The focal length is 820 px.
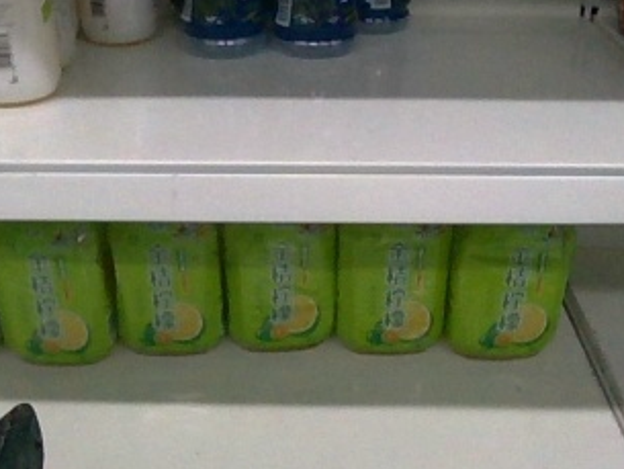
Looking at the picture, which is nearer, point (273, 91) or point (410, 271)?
point (273, 91)

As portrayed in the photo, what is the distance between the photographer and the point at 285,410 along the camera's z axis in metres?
0.68

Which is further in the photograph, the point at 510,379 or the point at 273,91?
the point at 510,379

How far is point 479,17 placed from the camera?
77.0cm

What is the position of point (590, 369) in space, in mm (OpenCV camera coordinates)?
(247, 121, 734)

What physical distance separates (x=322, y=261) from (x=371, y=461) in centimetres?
17.0

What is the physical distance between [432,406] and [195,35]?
14.29 inches

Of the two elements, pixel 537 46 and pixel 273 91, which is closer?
pixel 273 91

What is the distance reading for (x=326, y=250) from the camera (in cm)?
69.6

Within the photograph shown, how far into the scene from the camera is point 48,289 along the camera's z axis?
677 millimetres

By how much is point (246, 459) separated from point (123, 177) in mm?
269

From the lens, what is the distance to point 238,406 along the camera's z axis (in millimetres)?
684

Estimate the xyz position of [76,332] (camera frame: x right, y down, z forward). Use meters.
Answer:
(-0.204, 0.085, 0.702)

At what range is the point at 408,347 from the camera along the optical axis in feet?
2.42

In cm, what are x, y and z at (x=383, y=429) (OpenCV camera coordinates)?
(5.7, 15.8, 66.8)

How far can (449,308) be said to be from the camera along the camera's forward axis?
0.73m

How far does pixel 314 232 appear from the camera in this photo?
682 millimetres

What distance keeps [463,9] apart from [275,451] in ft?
1.44

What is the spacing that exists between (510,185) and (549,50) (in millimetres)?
252

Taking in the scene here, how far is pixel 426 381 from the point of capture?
2.345 feet

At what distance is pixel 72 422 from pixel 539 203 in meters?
0.41
